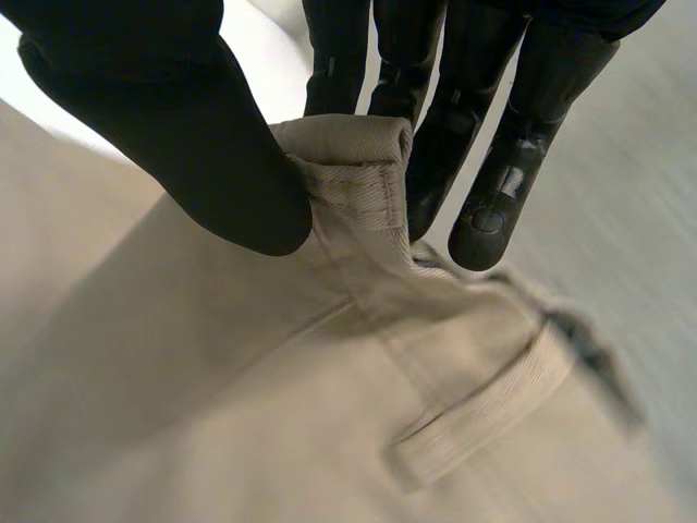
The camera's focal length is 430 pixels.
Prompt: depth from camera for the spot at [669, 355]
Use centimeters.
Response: About 48.7 cm.

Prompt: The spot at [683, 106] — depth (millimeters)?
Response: Somewhere near 502 mm.

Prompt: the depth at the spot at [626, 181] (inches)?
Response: Close to 20.7 in.

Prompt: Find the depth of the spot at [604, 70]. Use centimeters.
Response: 55.2 cm from the camera.

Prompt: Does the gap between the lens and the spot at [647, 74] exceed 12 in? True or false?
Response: True

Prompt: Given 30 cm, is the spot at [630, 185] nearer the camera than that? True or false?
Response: False

